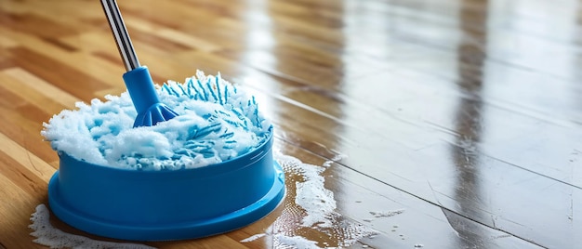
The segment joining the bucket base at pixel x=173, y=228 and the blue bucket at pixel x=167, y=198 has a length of 0.04 m.
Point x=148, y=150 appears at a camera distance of 1.71 m.
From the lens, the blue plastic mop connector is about 1.80 m away.
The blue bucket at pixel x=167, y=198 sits 1.72 m from the camera.
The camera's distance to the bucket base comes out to 1.73 m.
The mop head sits 1.72 m from the camera.
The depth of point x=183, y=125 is 1.75 m.
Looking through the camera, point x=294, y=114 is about 2.25 m away.
